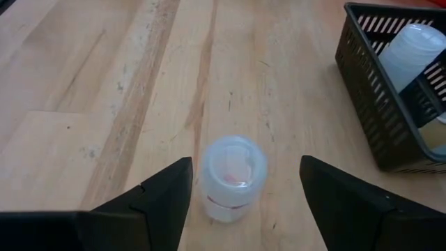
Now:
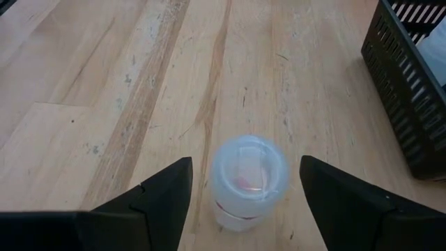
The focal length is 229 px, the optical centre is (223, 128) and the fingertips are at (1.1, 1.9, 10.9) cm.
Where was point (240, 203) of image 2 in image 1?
[229, 195]
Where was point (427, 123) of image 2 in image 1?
[387, 122]
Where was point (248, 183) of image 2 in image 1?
[235, 178]
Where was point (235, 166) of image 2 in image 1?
[223, 164]
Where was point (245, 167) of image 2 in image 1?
[232, 164]
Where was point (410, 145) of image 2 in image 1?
[376, 141]
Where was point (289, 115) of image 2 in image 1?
[271, 117]
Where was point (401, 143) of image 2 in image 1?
[369, 140]
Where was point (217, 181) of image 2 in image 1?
[207, 178]
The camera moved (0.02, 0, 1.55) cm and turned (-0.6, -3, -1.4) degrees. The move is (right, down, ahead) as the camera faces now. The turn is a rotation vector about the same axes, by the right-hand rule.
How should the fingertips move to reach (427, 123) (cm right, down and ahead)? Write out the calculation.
Match in image 1: (387, 122)
Lens distortion: small
Corrected for the turn = (387, 122) rotated by (0.6, 3, 1.4) degrees = (406, 124)
Shift in x = 406 - 427 = -21 px
Pixels from centre = 406 - 223 = 183 px
Depth = (focal length * move right - pixels from centre * move ahead) / shift = (229 * 0.02 - 183 * 1.55) / (-21) = (4.58 - 283.65) / (-21) = -279.07 / (-21) = 13.3 cm
Right of the camera ~ 12.0 cm
Down from the camera ~ -0.3 cm
From the fingertips = (right, down, depth) - fingertips = (12.0, -0.3, 13.3) - (1.1, 1.9, 10.9) = (10.9, -2.2, 2.4) cm
Would closing now pinch that exact spot? no
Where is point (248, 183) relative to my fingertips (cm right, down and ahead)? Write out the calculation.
Match in image 1: (235, 178)
Lens distortion: small
Corrected for the turn = (235, 178) rotated by (0.6, 3, 1.4) degrees = (246, 176)
Shift in y = 176 - 183 = -7 px, too small to triangulate
Depth ~ 9.0 cm
Right of the camera = (x - centre x) * depth / focal length = (248 - 223) * 9.0 / 229 = 1.0 cm
Down from the camera = (y - centre y) * depth / focal length = (183 - 128) * 9.0 / 229 = 2.2 cm
From the fingertips = (right, down, depth) - fingertips = (1.0, 2.2, 9.0) - (1.1, 1.9, 10.9) = (-0.1, 0.3, -1.9) cm
Would closing now pinch that exact spot? yes
